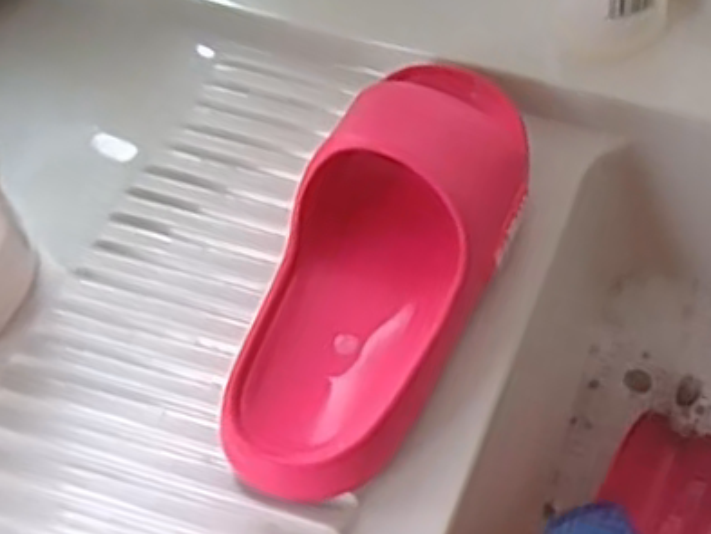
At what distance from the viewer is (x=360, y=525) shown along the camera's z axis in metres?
0.469

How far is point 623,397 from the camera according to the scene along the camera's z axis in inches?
24.17

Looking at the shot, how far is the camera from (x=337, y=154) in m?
0.499

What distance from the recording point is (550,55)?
24.13 inches

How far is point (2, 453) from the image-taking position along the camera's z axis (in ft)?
1.789

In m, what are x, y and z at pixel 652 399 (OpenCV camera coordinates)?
(0.179, 0.081, 0.608)

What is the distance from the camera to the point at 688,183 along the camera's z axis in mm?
620

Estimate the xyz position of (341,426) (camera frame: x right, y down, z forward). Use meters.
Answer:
(-0.001, 0.065, 0.453)

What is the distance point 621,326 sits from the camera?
626 millimetres

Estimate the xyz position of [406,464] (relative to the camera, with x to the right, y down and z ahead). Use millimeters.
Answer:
(27, 87, 480)

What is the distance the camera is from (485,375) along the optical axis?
19.68 inches

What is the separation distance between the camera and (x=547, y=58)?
2.022ft
